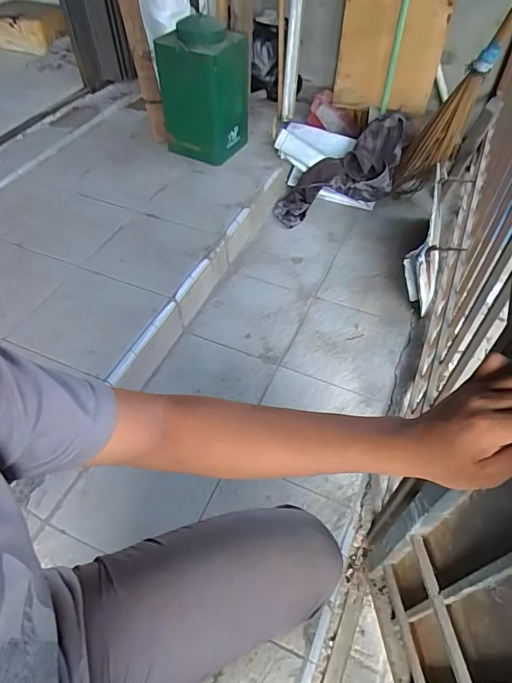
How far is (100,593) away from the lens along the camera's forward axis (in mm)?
505

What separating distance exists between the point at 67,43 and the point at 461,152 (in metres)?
1.533

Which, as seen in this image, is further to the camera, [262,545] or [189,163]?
[189,163]

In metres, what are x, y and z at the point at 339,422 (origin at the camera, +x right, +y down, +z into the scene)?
(0.087, 0.084, 0.439)

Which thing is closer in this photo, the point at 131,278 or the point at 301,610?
the point at 301,610

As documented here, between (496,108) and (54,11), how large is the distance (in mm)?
1670

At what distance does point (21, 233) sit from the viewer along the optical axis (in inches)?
49.71

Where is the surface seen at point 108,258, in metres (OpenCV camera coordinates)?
(-0.406, -0.226, 1.198)

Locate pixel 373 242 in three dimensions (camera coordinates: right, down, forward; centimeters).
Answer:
(40.2, -33.4, 147.6)

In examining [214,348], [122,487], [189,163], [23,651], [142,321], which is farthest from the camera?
[189,163]

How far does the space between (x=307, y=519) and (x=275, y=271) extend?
0.883 metres

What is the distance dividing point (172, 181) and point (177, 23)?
420 mm

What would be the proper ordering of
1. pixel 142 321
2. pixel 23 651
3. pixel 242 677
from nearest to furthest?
1. pixel 23 651
2. pixel 242 677
3. pixel 142 321

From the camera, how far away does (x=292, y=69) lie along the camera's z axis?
5.119ft

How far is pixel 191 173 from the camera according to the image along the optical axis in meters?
1.480

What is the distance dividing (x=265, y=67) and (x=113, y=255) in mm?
1006

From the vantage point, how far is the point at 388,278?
1372 millimetres

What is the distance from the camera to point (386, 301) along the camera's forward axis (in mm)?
1303

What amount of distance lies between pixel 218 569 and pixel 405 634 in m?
0.483

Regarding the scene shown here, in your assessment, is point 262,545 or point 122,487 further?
point 122,487

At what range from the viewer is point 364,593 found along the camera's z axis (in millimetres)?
926

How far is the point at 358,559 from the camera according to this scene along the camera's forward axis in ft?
3.122

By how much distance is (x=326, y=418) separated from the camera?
44.3 cm
